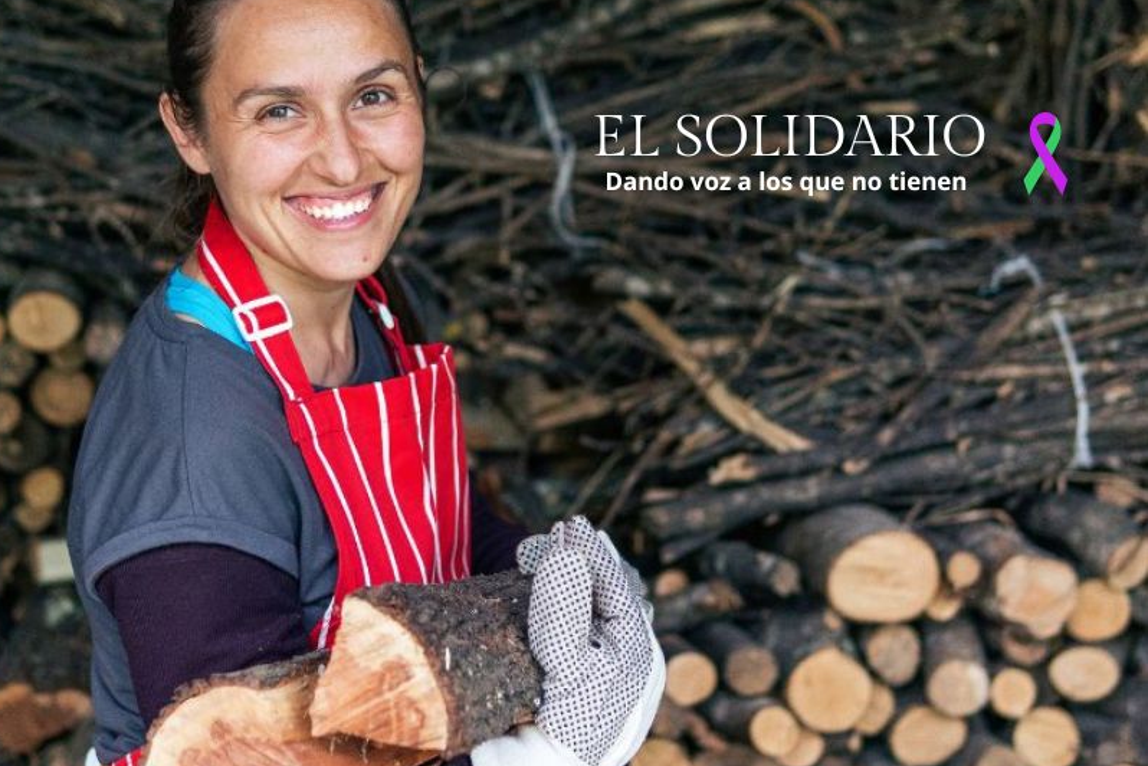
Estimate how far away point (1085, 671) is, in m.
2.70
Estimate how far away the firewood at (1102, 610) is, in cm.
267.6
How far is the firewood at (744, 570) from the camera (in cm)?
275.4
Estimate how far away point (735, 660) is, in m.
2.55
